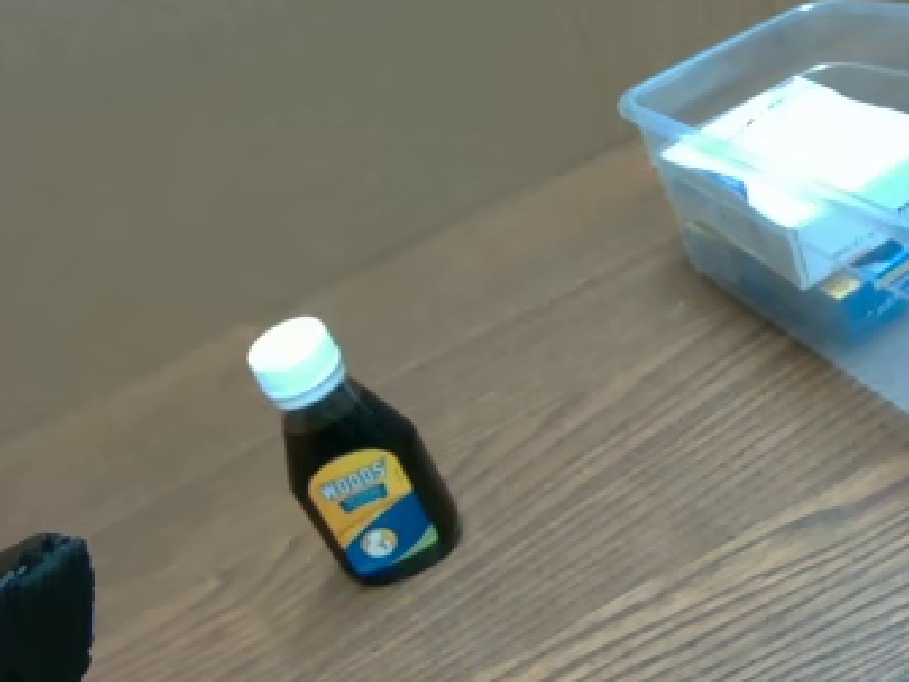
Ignore everything else; how wide is the bottle located at (x=371, y=491)? Tell me briefly.
The bottle located at (x=371, y=491): about 5 cm.
how far away is the bottle located at (x=371, y=491) from the camera in this shot
Tell me briefly.
Estimated at 33 cm.
